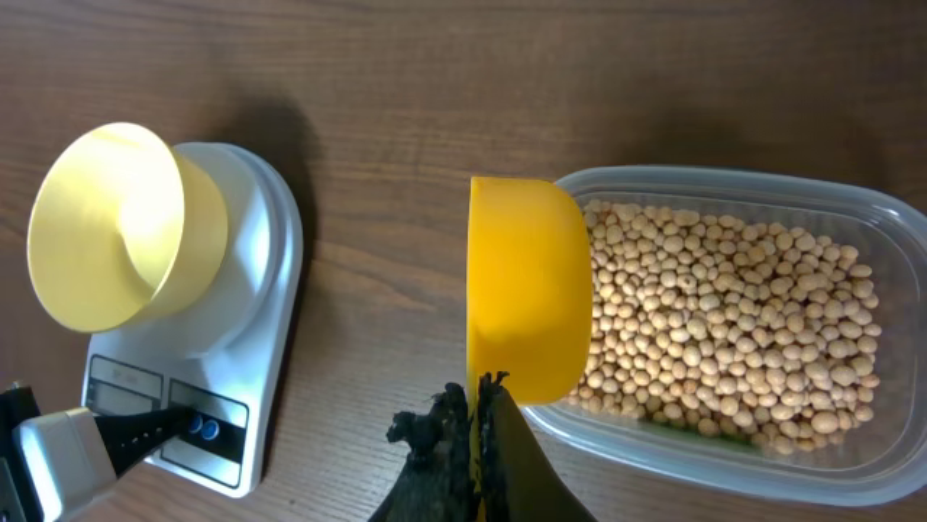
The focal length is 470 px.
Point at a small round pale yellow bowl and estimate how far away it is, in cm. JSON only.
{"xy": [131, 219], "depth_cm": 31.0}
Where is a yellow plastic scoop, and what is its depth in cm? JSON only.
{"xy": [529, 276], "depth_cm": 12.2}
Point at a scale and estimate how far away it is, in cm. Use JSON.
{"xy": [197, 357], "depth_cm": 30.3}
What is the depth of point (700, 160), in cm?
25.4
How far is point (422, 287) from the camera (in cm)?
29.1
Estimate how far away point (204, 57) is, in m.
0.369
